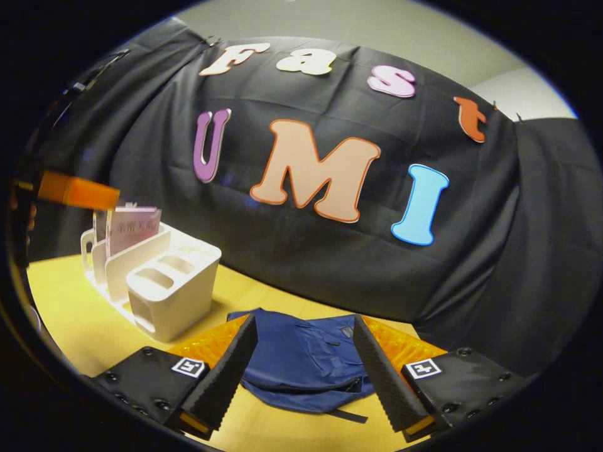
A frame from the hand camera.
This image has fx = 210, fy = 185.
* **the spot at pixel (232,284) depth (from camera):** 23.4 in
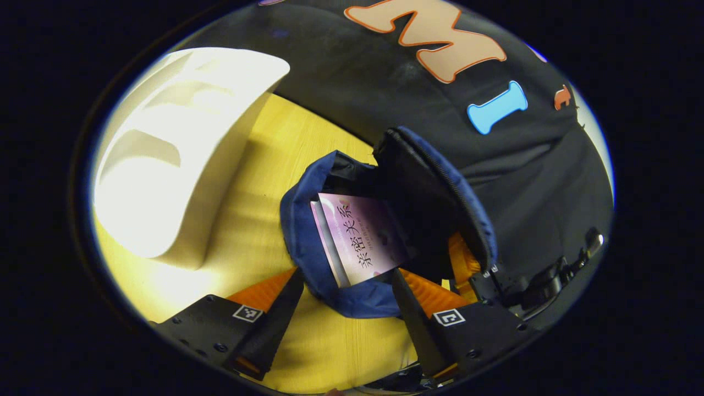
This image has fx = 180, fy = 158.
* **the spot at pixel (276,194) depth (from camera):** 10.9 in
